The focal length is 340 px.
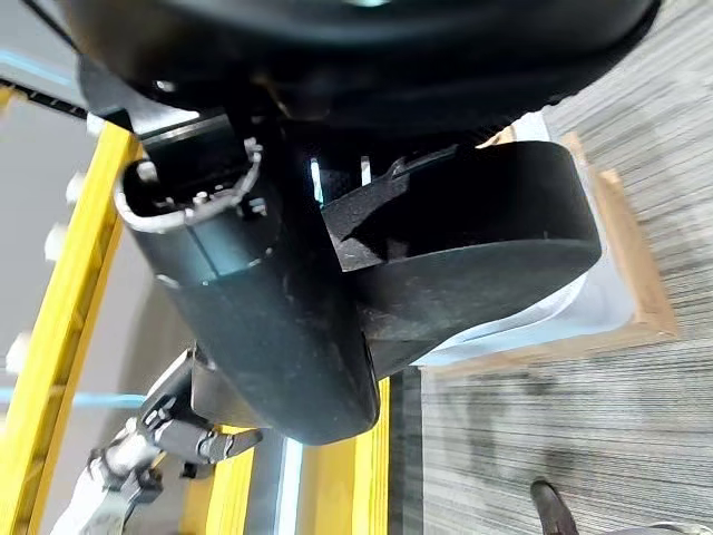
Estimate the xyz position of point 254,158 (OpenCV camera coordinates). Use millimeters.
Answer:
(-16, -19, 54)

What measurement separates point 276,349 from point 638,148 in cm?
91.3

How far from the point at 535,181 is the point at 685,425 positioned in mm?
757

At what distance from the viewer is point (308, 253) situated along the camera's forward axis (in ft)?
0.208

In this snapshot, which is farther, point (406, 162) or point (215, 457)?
point (215, 457)

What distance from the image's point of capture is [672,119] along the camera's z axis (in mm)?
648

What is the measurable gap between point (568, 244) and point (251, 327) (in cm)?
7.7

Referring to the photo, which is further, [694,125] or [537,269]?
[694,125]

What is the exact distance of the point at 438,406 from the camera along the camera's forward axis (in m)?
1.024

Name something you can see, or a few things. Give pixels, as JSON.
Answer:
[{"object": "yellow shelf", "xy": [68, 269]}]

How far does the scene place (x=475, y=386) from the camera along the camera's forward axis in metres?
0.925

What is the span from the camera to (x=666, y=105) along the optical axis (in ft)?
2.171

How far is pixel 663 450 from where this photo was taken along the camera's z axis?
0.580 metres

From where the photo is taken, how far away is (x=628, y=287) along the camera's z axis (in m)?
0.401

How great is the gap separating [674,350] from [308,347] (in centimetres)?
79.1

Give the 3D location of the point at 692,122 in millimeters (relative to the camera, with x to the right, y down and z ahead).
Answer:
(637, -294, 620)

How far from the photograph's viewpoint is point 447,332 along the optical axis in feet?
0.351

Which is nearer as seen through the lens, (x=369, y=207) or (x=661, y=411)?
(x=369, y=207)
